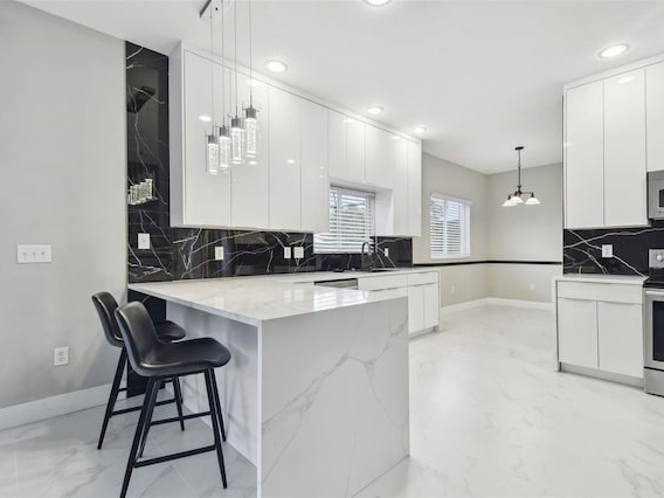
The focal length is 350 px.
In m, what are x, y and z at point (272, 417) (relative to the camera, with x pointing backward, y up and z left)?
(-1.30, -0.63, 0.22)

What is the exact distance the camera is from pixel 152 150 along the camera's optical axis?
2856mm

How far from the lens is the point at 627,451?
184 centimetres

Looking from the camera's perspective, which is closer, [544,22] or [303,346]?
[303,346]

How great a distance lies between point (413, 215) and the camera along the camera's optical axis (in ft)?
15.6

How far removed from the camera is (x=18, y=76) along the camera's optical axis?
2.33 m

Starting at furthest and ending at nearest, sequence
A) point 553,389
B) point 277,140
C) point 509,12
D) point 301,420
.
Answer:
point 277,140 > point 553,389 > point 509,12 > point 301,420

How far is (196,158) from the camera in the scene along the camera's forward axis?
2.76 meters

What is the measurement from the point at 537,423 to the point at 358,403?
4.56 feet

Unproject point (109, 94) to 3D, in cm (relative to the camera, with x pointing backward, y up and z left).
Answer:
(-267, 116, 166)

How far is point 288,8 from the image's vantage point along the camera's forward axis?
7.47 ft

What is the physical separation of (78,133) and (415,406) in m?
3.11

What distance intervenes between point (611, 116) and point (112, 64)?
417 cm

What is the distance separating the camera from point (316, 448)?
1435 millimetres

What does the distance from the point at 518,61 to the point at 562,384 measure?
274cm

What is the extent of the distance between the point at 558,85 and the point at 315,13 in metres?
2.49

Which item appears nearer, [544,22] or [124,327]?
[124,327]

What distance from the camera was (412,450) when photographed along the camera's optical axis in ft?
6.27

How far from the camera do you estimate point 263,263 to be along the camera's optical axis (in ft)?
11.4

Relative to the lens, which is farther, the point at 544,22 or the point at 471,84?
the point at 471,84

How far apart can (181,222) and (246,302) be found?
138 centimetres

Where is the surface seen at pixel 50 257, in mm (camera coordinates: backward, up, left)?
(-2435, -60, 1896)

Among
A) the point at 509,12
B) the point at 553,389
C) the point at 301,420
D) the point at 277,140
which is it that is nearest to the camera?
the point at 301,420
